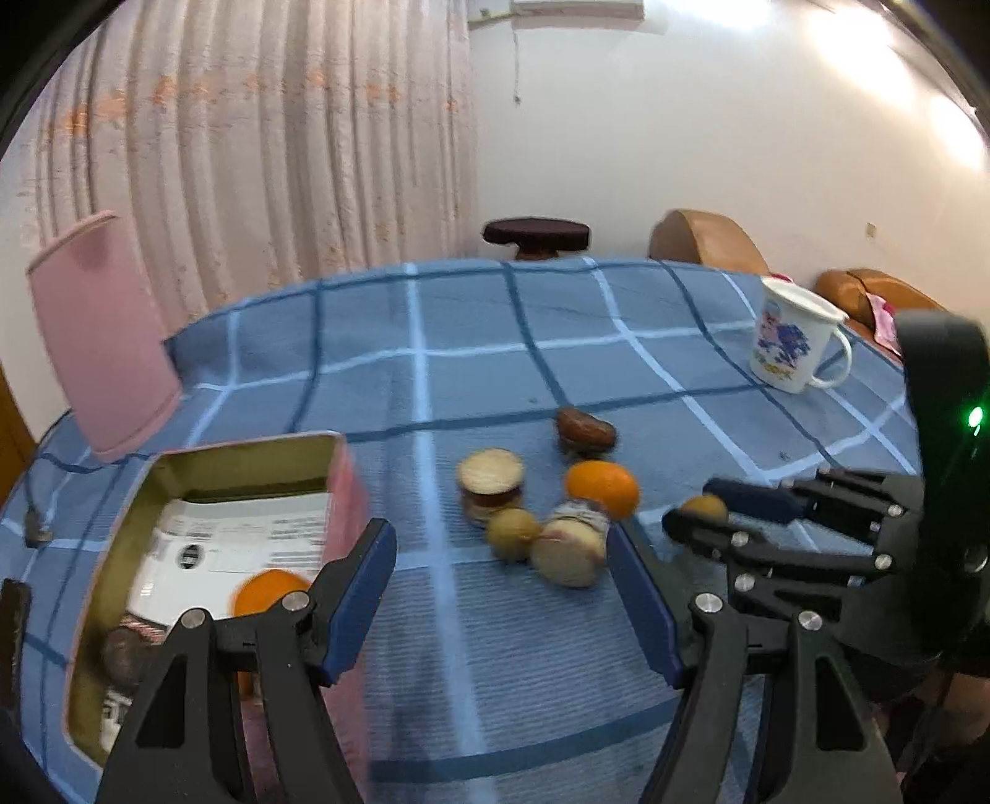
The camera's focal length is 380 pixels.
1. Would the lens need a shorter focus distance for the small yellow-green fruit located at (513, 529) than for the white printed mug?
yes
2. After a horizontal flip of the picture, which one should I tell a viewer is the leftmost, the brown fruit located at (582, 433) or the white printed mug?
the white printed mug
3. Suppose you tipped the photo onto its side so its top edge faced right. Which of the white printed mug or the small yellow-green fruit located at (513, 529) would sit nearer the left edge?
the small yellow-green fruit
4. Seen from the reverse side of a transparent slide of this photo, which side of the white printed mug is the small yellow-green fruit located at (513, 529) on: right or left?
right
5. If a flash went off at the camera, which object would its light reach last, the small yellow-green fruit located at (513, 529) or the white printed mug?
the white printed mug
